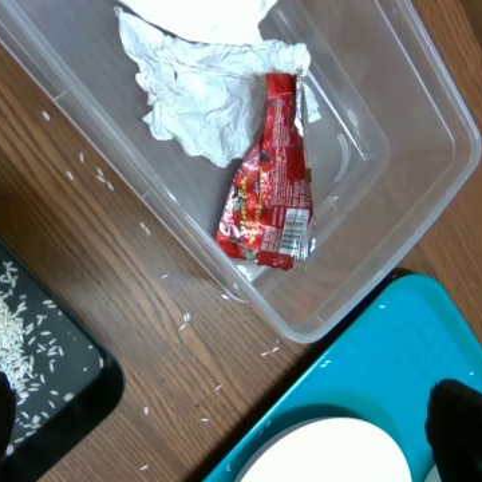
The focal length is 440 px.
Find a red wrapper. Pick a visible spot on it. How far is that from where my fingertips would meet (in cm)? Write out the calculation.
Where the fingertips would meet: pixel (217, 396), depth ~ 9.5 cm
Red wrapper: pixel (264, 229), depth ~ 31.4 cm
Ahead = object depth - fingertip depth = 31.4 - 9.5 = 21.9 cm
Right of the fingertips ~ 3.1 cm
Down from the fingertips ~ -4.3 cm
Straight-line distance = sqrt(ahead**2 + right**2 + down**2) = sqrt(21.9**2 + 3.1**2 + (-4.3)**2) = 22.5 cm
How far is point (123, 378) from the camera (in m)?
0.293
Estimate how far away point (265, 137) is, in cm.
30.2
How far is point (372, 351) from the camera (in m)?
0.388
